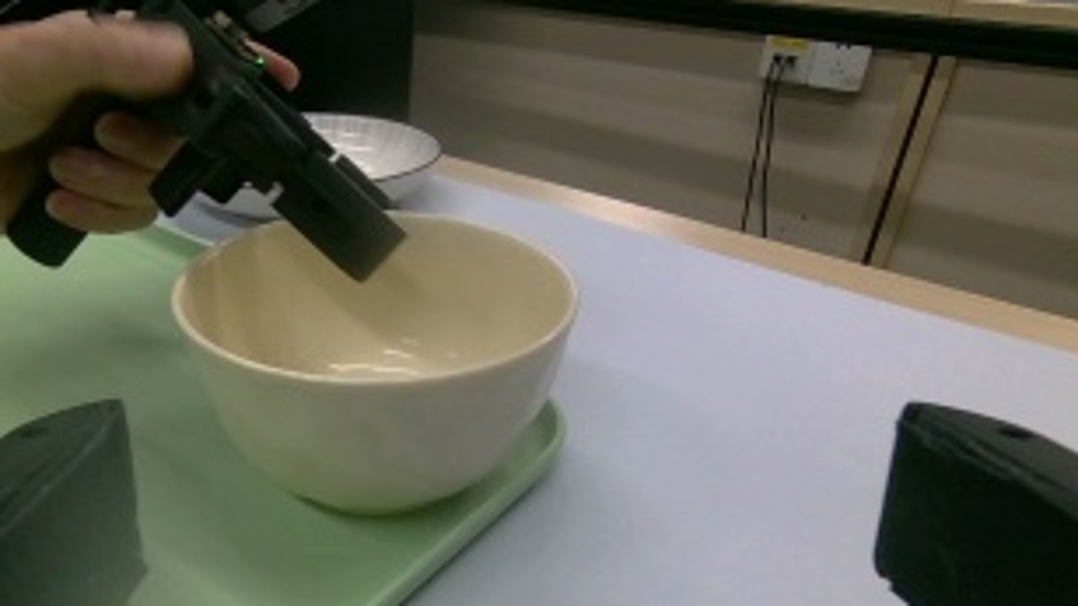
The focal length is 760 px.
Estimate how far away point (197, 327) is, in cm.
23.1
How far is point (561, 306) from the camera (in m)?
0.23
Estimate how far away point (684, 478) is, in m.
0.26
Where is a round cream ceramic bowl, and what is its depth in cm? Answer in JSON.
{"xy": [379, 355], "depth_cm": 29.4}
